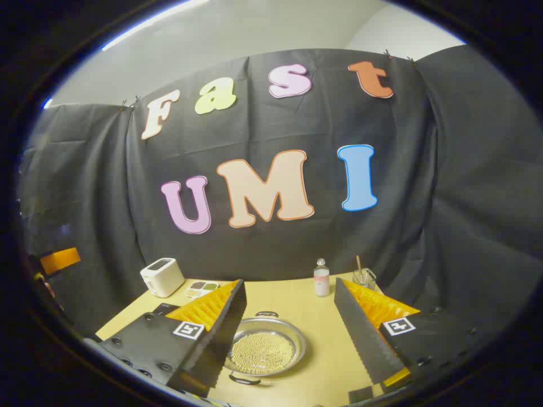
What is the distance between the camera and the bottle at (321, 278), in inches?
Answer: 24.7
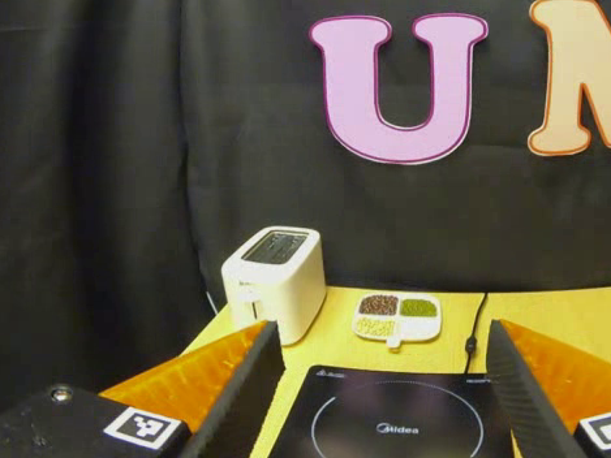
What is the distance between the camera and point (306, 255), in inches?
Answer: 28.1
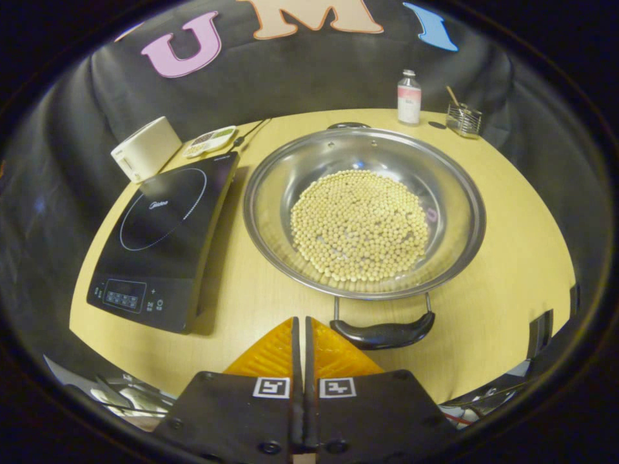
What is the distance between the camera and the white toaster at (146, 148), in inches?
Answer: 16.4
